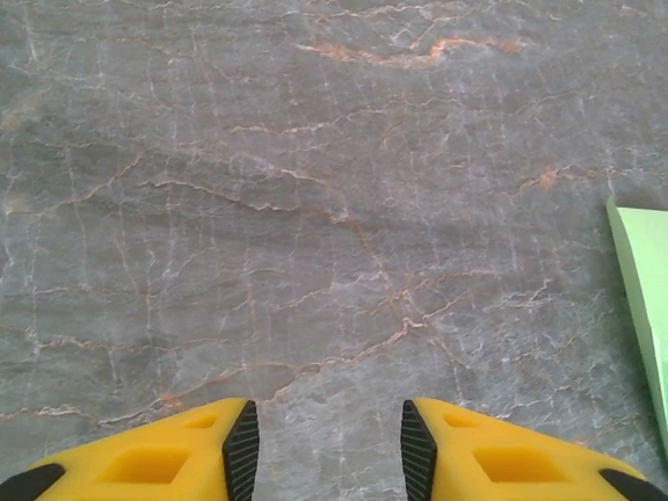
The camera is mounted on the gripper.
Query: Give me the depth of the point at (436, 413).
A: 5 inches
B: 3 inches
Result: B
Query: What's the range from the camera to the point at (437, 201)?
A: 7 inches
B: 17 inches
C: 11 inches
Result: C
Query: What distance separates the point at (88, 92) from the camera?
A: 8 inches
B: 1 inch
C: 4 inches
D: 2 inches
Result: A
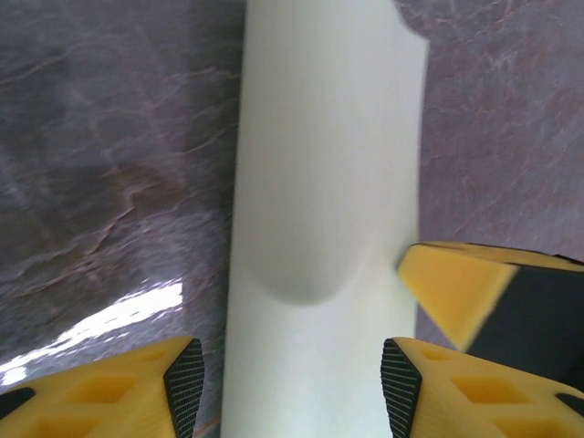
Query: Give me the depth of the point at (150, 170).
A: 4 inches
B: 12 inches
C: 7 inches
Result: A
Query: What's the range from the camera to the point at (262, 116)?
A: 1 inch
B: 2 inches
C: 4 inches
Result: C
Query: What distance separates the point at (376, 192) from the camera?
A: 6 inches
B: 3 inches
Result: A
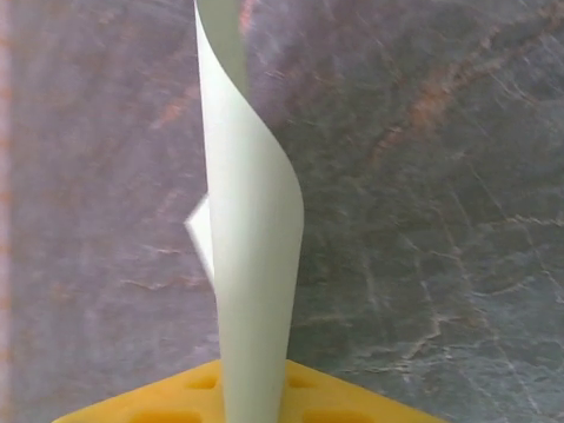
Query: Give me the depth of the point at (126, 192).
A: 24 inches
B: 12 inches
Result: B
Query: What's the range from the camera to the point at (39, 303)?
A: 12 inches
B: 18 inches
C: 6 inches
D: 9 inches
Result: B
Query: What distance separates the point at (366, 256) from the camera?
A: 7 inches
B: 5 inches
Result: A
